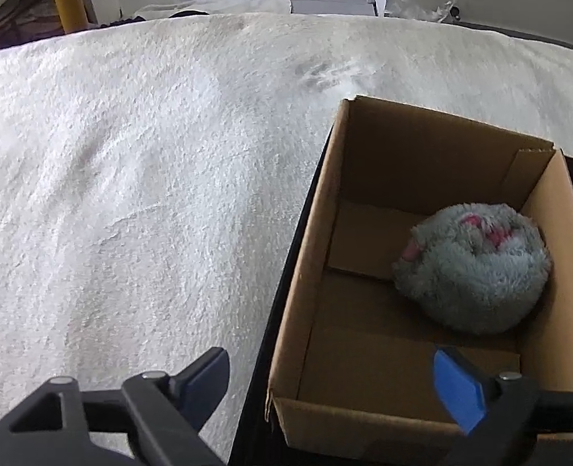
Compare the depth of pixel (67,150) and pixel (290,59); which is closer to the camera?
Answer:
Pixel (67,150) is closer to the camera.
Which is more close to camera, pixel (174,100) or the white bed cover located at (111,193)?
Answer:
The white bed cover located at (111,193) sits closer.
For the grey fluffy plush and pixel (196,29), whose distance to the camera is larger?
Answer:
The farther one is pixel (196,29).
Pixel (476,107) is how far from the camera?
Answer:
It's about 390 millimetres away.
